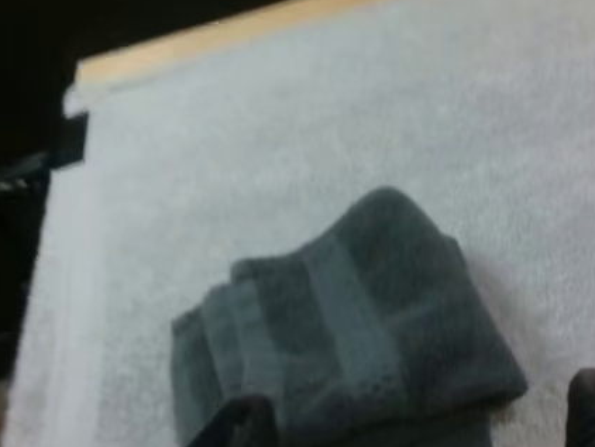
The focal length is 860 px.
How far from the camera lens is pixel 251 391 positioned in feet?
1.301

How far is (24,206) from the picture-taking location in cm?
68.4

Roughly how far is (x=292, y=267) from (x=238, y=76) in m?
0.239

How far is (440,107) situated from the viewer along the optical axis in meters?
0.556

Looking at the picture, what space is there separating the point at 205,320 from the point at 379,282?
9.5 cm

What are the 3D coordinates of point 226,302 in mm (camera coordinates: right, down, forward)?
(-37, 41, 452)

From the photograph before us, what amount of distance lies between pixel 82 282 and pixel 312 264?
160 millimetres

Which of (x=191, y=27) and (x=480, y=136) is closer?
(x=480, y=136)

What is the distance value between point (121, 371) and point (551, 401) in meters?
0.228

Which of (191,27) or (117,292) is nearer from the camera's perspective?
(117,292)

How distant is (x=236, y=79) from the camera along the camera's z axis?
64.7 cm

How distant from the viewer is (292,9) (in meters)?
0.702

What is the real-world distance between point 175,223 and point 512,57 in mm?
249

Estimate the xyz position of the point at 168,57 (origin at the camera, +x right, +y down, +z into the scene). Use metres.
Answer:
(-0.102, -0.132, 0.700)

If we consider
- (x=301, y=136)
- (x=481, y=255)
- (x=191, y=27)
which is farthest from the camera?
(x=191, y=27)

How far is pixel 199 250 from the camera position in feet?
1.721

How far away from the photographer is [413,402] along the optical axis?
14.33 inches

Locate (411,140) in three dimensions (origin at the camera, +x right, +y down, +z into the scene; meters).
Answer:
(0.072, -0.053, 0.541)

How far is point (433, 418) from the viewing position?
36.5cm

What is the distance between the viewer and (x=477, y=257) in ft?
1.491

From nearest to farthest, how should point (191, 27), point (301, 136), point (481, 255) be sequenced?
1. point (481, 255)
2. point (301, 136)
3. point (191, 27)

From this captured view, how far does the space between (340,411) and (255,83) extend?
1.080 feet

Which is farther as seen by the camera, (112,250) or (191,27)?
(191,27)
